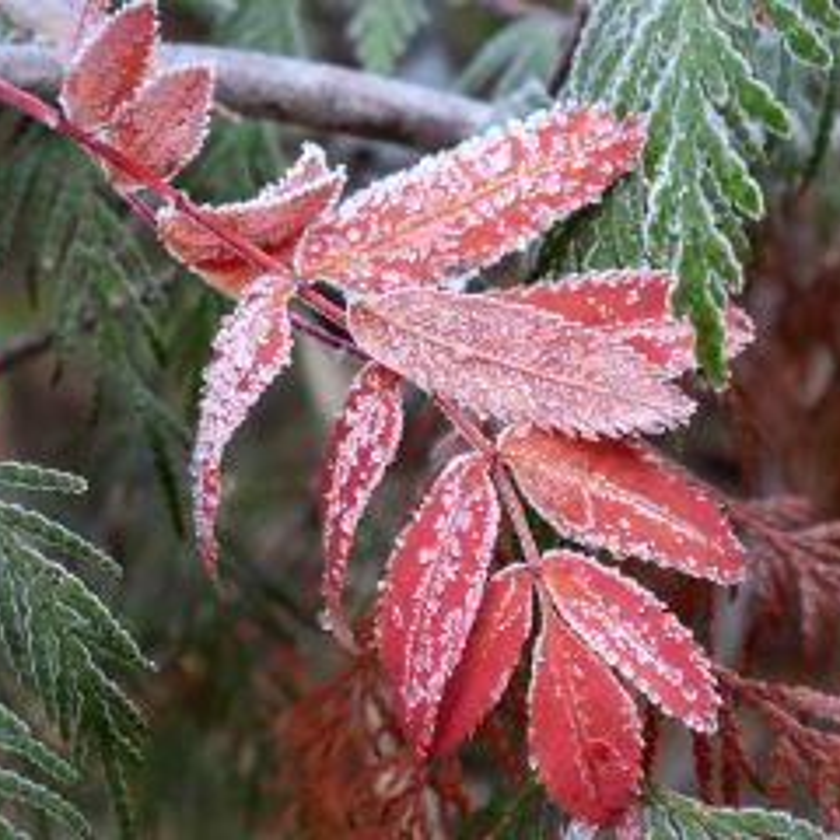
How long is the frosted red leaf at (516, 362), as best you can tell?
5 centimeters

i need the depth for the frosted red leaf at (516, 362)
38 centimeters

